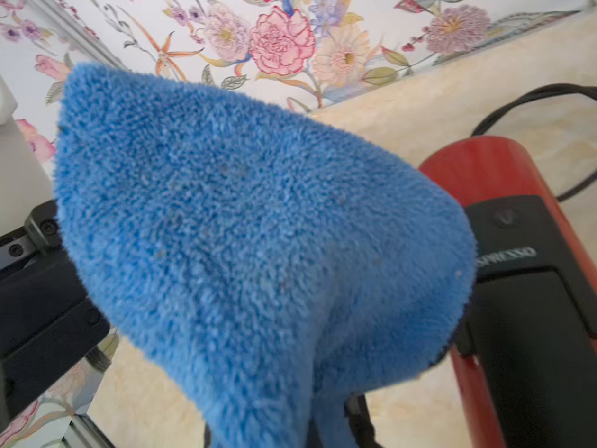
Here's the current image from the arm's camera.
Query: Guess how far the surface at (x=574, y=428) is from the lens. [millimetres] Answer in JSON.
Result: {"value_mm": 135}
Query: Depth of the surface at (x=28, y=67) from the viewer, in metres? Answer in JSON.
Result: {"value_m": 0.648}
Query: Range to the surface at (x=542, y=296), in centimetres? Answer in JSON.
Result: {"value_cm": 15.9}
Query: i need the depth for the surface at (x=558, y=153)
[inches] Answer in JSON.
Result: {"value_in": 15.1}
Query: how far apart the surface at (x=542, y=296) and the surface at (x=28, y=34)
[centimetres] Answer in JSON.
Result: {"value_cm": 97.8}
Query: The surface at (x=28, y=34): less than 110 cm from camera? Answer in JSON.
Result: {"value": true}
